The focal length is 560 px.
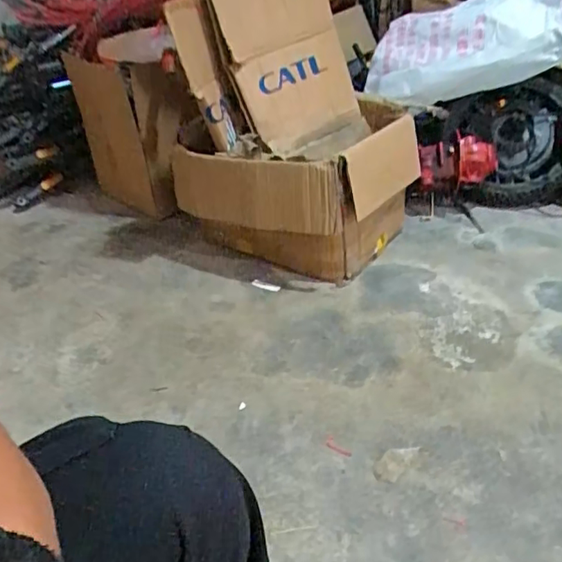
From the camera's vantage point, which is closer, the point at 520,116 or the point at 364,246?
the point at 364,246

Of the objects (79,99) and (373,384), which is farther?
(79,99)

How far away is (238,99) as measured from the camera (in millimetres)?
1249

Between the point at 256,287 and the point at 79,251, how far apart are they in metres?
0.459

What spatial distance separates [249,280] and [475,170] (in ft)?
2.023

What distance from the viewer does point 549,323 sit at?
3.605ft

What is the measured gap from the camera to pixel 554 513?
0.758 m

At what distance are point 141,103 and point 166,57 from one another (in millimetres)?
147

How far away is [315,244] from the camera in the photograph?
119.4 cm

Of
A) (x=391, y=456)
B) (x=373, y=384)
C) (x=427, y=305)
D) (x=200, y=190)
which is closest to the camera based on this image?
(x=391, y=456)

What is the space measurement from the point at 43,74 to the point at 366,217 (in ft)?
3.239

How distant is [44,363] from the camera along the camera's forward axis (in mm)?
1116

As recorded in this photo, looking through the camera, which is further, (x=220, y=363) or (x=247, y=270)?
(x=247, y=270)

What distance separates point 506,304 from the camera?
1145 mm

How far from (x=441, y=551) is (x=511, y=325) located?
517mm

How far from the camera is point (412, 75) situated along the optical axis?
1.500m

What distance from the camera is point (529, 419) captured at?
2.940 feet

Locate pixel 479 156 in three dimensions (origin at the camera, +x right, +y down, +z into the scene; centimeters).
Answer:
(48.0, -29.9, 136.3)

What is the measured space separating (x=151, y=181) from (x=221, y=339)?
0.561 metres

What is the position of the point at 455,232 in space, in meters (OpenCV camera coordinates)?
(0.438, -0.120, 1.402)

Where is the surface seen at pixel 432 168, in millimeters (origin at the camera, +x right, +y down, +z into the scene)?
(376, -277, 1406)

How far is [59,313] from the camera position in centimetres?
116.2

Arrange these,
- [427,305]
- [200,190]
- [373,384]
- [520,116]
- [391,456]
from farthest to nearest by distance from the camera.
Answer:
[520,116] > [200,190] > [427,305] > [373,384] > [391,456]
